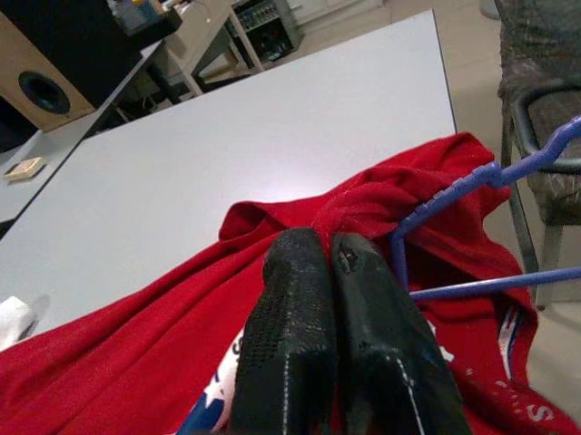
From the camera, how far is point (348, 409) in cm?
6.0

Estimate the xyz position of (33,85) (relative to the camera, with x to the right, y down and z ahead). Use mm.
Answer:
(-607, -319, 856)

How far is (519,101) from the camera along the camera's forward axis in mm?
722

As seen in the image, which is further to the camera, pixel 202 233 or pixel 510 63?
pixel 510 63

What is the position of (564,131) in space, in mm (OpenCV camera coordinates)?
(102, -34, 136)

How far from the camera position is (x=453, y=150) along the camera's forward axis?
0.915 ft

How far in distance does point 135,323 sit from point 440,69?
399mm

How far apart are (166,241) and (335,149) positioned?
21.4 cm

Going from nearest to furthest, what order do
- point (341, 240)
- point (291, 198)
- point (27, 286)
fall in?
point (341, 240) < point (291, 198) < point (27, 286)

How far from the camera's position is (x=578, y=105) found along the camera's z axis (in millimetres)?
677

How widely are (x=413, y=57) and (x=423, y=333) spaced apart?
18.28 inches

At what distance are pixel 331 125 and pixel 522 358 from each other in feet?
1.048

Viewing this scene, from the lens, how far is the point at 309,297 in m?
0.064

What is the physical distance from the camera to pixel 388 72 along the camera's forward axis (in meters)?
0.448

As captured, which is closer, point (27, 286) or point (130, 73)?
point (27, 286)

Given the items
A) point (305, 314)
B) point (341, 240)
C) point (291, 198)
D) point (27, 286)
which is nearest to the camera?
point (305, 314)

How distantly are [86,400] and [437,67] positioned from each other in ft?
1.470

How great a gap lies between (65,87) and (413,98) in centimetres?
80.2

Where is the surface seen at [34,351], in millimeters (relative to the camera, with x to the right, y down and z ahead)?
(-192, 97, 274)

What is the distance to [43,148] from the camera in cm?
86.5

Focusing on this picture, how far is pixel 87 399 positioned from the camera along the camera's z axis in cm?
21.6

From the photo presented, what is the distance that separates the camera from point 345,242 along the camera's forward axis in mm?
79

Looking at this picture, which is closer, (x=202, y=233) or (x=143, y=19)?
(x=202, y=233)
